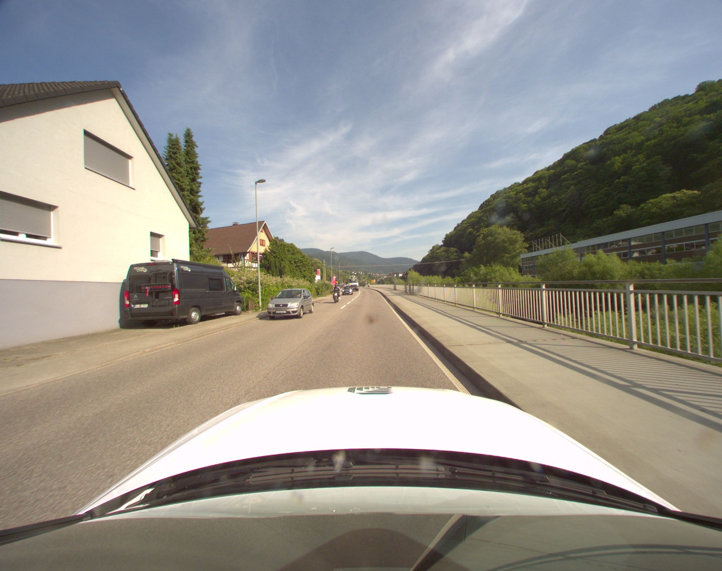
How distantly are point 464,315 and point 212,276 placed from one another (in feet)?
35.9

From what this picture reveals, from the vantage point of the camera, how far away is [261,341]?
749 cm

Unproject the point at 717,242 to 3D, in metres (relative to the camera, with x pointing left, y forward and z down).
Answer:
(-31.02, 23.84, -3.63)

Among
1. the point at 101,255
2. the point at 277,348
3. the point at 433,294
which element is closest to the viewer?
the point at 277,348

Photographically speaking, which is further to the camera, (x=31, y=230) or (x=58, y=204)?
(x=58, y=204)

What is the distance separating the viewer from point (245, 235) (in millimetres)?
39458

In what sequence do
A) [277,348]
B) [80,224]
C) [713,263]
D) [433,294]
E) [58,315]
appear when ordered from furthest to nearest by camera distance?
[713,263] → [433,294] → [80,224] → [58,315] → [277,348]

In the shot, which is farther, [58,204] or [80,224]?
[80,224]

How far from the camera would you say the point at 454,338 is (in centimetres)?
645

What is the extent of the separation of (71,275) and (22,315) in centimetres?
171

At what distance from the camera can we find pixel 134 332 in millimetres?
9509

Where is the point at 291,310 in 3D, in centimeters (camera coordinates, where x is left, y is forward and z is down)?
(367, 1326, 127)

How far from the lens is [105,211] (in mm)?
9880

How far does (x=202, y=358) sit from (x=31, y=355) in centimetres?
451

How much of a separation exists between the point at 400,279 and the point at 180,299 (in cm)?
4103

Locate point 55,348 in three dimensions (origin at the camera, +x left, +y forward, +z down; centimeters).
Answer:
(820, 713, 168)

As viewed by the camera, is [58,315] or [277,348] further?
[58,315]

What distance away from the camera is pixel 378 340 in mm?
7403

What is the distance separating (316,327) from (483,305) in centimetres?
673

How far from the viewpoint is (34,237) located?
8161 millimetres

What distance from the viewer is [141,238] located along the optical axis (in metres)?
11.5

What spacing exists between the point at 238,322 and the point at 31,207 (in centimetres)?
681

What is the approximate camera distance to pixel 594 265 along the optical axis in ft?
128
